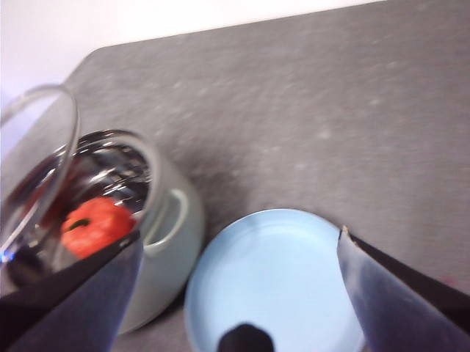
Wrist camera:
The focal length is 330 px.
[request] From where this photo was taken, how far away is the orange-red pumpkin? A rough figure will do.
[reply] 39 centimeters.
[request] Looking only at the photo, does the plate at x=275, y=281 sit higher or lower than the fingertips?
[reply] Lower.
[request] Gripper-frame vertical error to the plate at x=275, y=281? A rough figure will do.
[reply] 18 centimeters down.
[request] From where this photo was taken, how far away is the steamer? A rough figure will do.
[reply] 32 centimeters.
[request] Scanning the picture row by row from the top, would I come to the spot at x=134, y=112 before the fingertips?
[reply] Yes.
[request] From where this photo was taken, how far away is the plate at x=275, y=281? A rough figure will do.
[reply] 38 centimeters.
